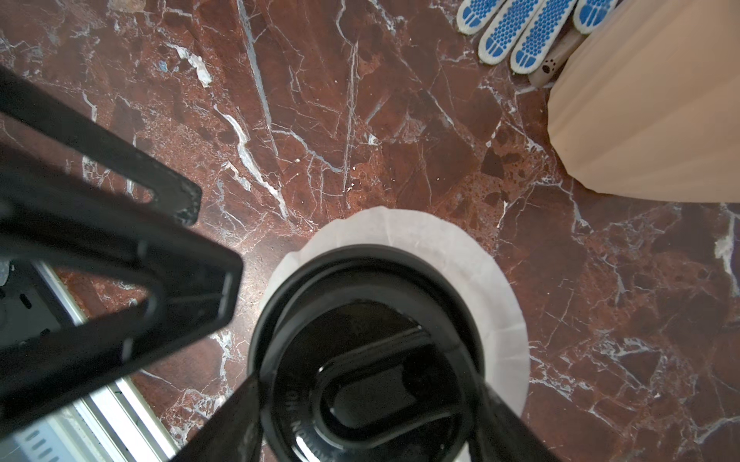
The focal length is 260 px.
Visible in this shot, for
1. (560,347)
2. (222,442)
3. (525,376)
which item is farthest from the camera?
(560,347)

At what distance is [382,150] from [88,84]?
300 mm

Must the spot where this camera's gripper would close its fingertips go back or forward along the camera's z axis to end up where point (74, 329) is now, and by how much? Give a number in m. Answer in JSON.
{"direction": "back", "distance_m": 0.055}

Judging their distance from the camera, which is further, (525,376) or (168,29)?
(168,29)

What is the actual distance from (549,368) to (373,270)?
1.002ft

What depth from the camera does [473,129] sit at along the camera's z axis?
0.881 ft

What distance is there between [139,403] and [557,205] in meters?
0.484

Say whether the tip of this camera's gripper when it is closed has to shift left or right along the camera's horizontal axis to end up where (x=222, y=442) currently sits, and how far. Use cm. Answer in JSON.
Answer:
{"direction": "left", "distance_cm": 3.6}

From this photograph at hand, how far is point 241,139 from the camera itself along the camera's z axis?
0.264 metres

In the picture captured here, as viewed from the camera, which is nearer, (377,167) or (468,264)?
(468,264)

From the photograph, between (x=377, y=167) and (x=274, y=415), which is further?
(x=377, y=167)

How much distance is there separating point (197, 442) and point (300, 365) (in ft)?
0.101

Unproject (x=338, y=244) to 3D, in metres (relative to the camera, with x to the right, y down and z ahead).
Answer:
(-0.009, 0.005, 0.102)

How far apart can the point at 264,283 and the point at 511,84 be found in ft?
1.049

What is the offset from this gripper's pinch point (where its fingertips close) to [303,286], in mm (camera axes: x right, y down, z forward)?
(-23, -32, 3)

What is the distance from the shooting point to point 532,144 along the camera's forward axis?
10.66 inches

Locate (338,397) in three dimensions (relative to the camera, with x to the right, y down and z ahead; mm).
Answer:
(-8, 52, 87)

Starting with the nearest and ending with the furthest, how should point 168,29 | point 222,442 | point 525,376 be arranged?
point 222,442, point 525,376, point 168,29

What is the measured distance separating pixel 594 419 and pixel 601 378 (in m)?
0.044

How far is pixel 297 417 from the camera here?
0.283 ft

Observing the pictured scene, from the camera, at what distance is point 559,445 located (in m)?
0.289

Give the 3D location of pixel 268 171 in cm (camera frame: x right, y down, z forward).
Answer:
(-9.5, -5.7, 26.6)

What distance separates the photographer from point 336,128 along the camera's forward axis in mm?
265

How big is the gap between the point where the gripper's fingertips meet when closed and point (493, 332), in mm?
53

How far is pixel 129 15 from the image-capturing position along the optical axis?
0.839 ft

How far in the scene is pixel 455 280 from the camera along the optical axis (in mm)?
101

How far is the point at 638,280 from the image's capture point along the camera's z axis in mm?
281
